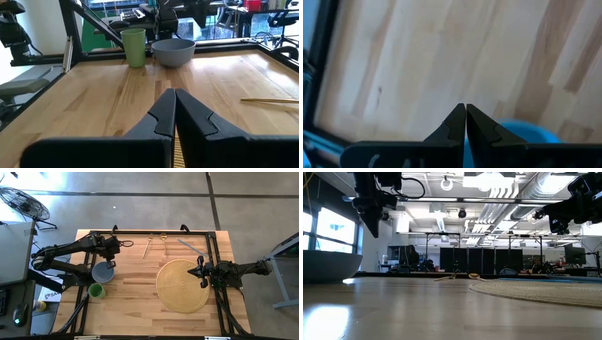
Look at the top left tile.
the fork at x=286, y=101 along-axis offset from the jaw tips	0.25 meters.
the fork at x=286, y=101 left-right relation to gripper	Right.
